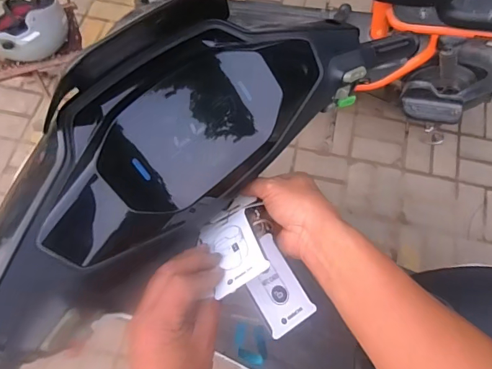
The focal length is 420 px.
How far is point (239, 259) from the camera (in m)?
0.377
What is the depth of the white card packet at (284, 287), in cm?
38.4
